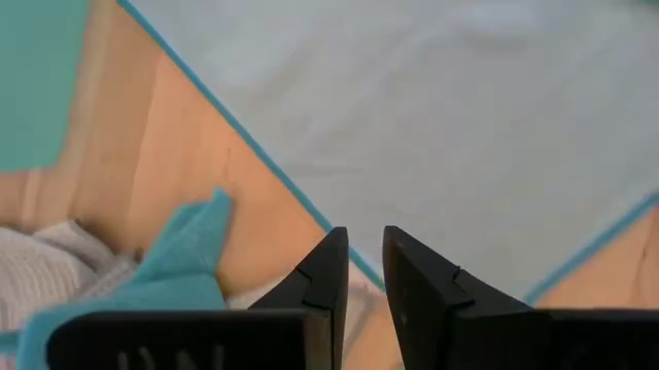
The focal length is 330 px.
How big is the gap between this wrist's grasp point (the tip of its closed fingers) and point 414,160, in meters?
0.146

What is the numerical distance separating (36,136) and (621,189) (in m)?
0.428

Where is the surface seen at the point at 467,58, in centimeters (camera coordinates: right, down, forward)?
(9.6, -9.3, 23.5)

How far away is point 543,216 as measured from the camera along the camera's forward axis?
0.233 meters

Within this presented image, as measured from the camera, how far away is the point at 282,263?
0.839 feet

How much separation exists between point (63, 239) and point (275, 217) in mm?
172

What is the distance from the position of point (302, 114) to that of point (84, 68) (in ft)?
0.608

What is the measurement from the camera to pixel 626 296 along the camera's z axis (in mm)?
230

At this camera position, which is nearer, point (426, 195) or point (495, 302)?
point (495, 302)

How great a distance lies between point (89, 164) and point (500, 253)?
0.330 meters

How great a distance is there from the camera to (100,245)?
0.262 meters

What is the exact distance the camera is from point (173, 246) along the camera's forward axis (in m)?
0.247

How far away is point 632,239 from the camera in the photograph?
0.747 feet

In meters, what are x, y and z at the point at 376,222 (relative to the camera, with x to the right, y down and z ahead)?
(0.032, 0.025, 0.247)

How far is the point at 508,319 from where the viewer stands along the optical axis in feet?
0.139

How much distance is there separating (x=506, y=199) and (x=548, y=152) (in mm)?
44

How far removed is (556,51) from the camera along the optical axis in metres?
0.228

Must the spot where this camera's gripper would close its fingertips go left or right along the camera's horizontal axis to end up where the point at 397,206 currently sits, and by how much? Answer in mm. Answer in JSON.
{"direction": "right", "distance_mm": 38}

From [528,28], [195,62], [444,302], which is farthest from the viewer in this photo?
[195,62]

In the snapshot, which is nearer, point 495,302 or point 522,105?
point 495,302

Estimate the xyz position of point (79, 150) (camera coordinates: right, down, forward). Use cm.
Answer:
(-20.9, -3.1, 27.2)

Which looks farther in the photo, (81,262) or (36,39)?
(81,262)

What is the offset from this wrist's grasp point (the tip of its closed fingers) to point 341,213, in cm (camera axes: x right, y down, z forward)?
(-0.4, 0.0, 14.0)

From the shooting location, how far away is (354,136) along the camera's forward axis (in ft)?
0.808

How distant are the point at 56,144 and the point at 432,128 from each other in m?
0.300

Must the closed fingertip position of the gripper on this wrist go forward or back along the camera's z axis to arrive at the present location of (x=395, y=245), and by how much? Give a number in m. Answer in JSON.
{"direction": "back", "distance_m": 0.018}

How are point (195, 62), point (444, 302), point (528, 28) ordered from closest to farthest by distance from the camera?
point (444, 302) → point (528, 28) → point (195, 62)
